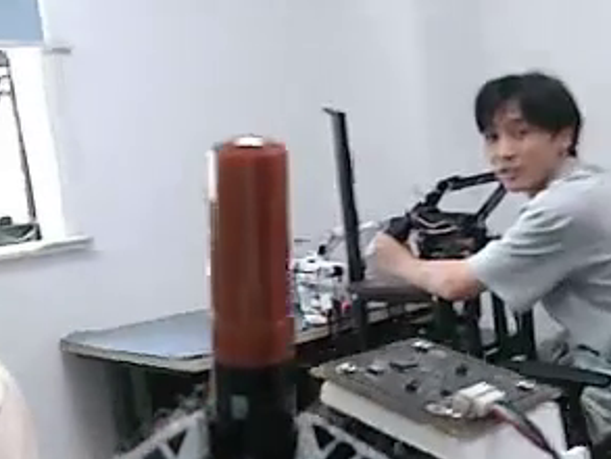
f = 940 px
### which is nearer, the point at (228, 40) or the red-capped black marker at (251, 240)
The red-capped black marker at (251, 240), by the look of it.

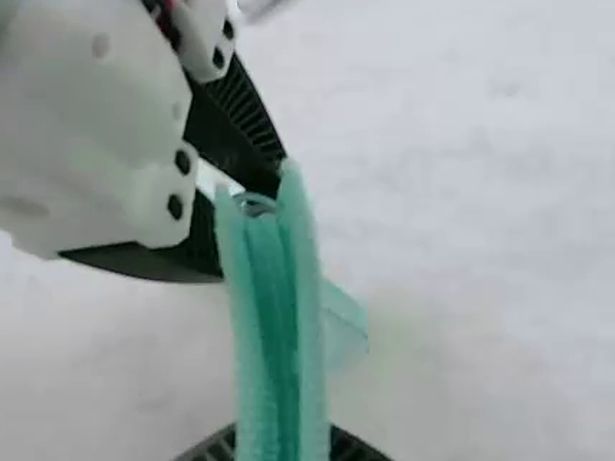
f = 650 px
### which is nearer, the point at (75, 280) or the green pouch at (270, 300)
The green pouch at (270, 300), by the look of it.

